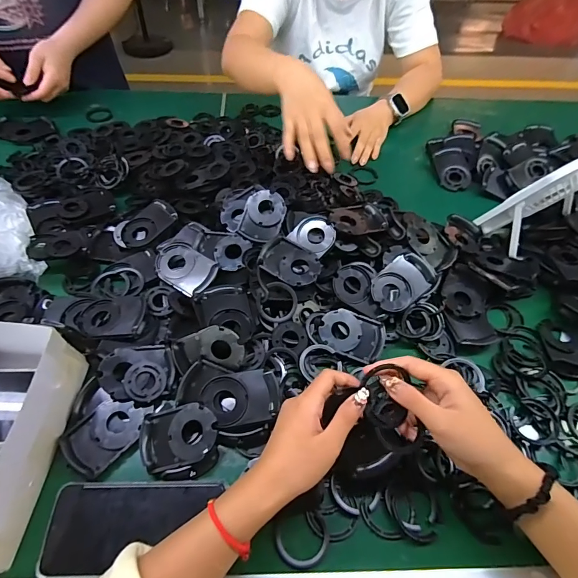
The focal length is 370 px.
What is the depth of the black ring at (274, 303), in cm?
46.1
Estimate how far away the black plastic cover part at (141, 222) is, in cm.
54.9
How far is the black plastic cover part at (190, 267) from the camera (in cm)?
49.6
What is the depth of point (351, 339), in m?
0.458
